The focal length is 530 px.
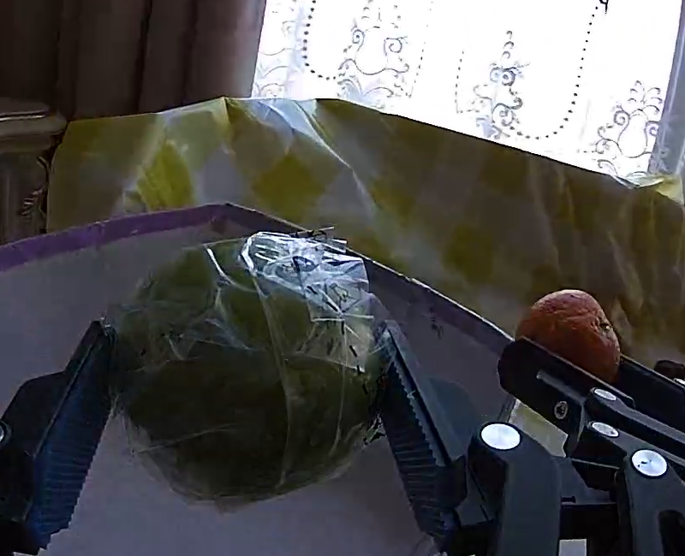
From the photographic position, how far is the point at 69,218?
34.0 centimetres

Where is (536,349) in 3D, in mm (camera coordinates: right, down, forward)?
(65, 25, 167)

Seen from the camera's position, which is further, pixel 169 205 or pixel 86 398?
pixel 169 205

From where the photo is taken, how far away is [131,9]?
0.519 metres

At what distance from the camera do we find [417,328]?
0.337 meters

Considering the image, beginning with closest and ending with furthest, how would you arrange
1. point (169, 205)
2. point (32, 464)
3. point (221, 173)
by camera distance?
point (32, 464) < point (169, 205) < point (221, 173)

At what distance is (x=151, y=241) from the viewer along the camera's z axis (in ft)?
1.129

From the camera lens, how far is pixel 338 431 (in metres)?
0.102

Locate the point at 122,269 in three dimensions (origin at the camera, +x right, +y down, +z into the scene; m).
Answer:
(-0.147, -0.003, 0.335)

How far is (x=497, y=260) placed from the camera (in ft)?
2.071

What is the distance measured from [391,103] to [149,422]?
0.662 meters

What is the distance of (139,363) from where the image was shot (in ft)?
0.319

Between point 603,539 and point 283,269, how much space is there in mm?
81

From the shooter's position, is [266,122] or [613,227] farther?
[613,227]

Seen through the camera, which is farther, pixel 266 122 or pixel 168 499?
pixel 266 122

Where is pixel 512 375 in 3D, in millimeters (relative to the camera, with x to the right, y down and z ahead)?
(59, 34, 174)

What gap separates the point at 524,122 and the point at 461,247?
19.2cm

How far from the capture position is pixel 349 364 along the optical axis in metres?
0.101

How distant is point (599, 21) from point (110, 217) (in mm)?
632

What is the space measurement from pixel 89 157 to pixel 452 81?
1.622 feet

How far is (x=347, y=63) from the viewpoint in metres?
0.691

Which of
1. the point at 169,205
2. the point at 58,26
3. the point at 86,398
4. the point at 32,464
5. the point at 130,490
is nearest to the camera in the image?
the point at 32,464

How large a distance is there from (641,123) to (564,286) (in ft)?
0.980
